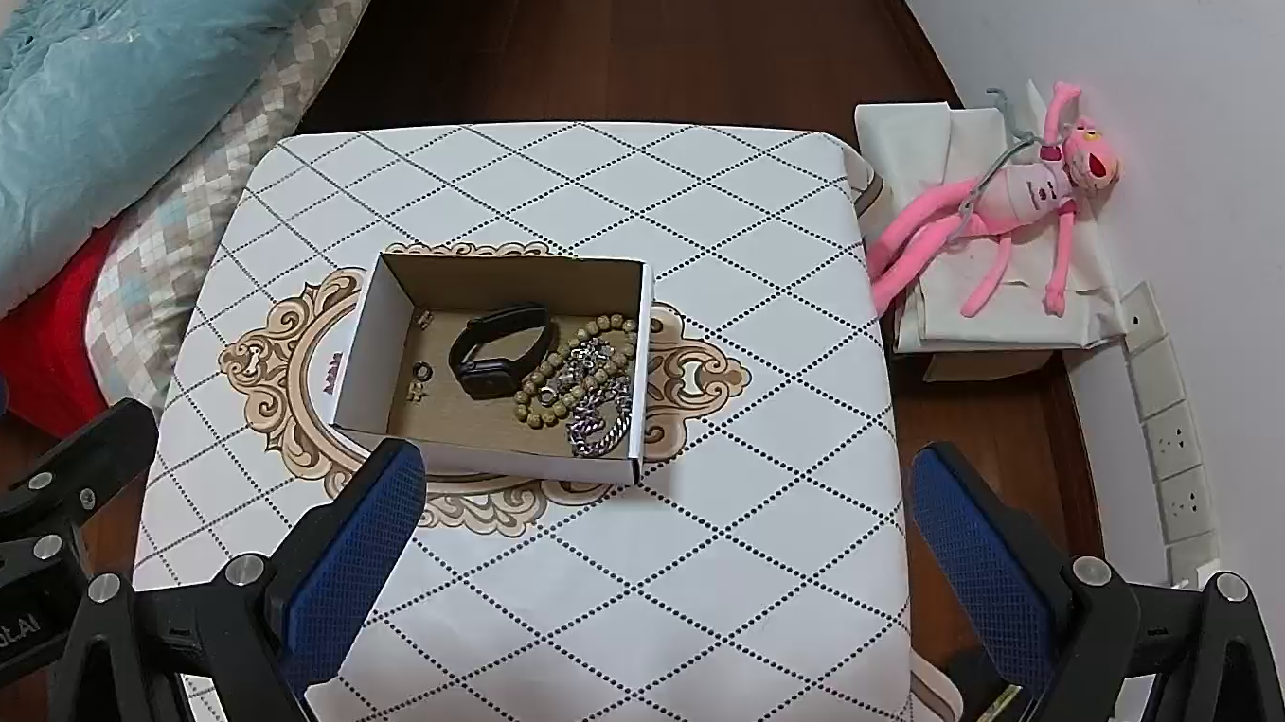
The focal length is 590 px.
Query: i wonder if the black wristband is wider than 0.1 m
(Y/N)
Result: N
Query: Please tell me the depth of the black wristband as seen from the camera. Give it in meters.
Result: 0.351
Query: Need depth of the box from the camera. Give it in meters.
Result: 0.368
